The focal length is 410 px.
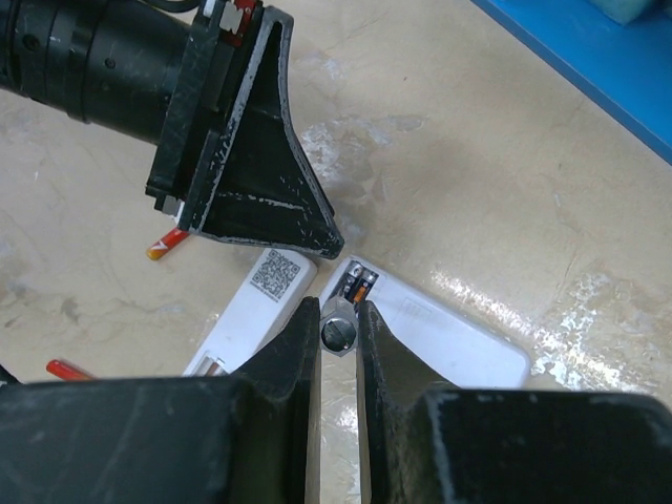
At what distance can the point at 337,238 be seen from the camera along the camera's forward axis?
0.740 ft

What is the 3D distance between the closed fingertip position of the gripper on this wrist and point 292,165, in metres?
0.08

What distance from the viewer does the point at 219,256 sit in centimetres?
31.3

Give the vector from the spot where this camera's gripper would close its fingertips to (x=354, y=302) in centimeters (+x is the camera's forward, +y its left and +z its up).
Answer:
(12.0, -0.8, -1.1)

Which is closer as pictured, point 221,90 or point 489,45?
point 221,90

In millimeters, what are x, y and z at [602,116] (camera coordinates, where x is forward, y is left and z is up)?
(272, -172, 95)

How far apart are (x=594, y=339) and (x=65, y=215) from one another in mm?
415

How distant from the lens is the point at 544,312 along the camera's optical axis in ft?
0.84

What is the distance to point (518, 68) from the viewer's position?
0.29 metres

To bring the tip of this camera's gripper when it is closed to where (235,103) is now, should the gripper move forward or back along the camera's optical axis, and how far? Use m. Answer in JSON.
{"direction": "forward", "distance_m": 0.019}

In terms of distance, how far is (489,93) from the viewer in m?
0.29

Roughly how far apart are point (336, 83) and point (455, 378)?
0.763 feet

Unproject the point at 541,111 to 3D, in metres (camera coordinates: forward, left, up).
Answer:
(0.281, -0.135, 0.101)

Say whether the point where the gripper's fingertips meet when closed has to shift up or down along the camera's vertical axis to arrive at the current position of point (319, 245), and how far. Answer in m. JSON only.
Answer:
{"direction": "up", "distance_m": 0.025}

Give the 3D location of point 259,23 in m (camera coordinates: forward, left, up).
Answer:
(0.158, 0.033, 0.090)

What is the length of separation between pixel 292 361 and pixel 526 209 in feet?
0.75

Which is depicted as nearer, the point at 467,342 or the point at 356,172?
the point at 467,342

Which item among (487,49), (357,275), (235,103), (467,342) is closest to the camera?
(235,103)

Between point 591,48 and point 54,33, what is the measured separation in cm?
30.2

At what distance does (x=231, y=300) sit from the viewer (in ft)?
0.92

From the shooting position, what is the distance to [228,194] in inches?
7.69

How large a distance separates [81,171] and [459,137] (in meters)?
0.32

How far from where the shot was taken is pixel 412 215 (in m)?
0.29

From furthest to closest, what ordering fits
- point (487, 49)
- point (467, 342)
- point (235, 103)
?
point (487, 49) → point (467, 342) → point (235, 103)

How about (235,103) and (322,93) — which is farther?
(322,93)

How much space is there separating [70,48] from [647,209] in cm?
31.3

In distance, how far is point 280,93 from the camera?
0.570 feet
